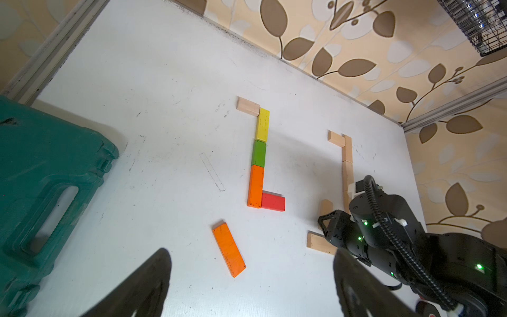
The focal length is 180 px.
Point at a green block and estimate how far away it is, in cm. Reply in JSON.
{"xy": [259, 145], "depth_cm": 43.4}
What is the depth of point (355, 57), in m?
0.573
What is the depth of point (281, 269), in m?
0.372
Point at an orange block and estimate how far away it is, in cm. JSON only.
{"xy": [233, 258], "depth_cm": 33.7}
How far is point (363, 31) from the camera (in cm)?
51.2
